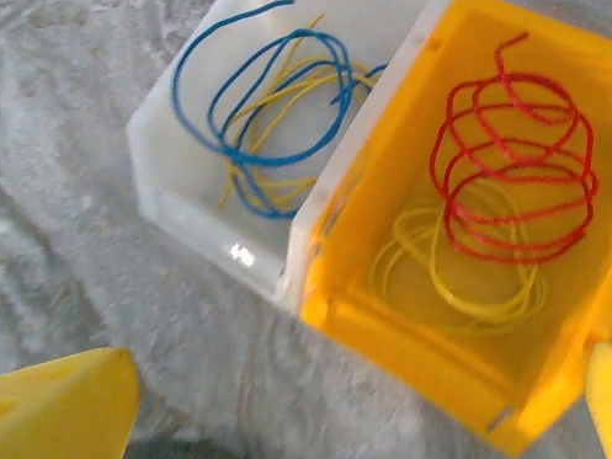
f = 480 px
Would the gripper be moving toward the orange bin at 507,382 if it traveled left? No.
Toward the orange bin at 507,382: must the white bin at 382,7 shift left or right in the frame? Right.
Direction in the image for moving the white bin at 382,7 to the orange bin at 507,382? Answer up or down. Down.
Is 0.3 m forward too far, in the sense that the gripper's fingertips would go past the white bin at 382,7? Yes.
